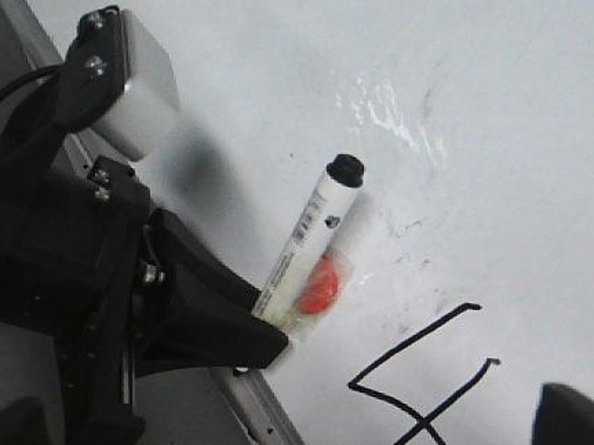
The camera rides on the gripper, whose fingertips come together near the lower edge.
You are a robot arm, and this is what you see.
[INFO] up/down move to align with the marker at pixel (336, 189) (tool frame) (mm; use signs: + is up): 3
[INFO] the marker left/right of gripper: right
[INFO] TCP approach distance the marker (mm): 159
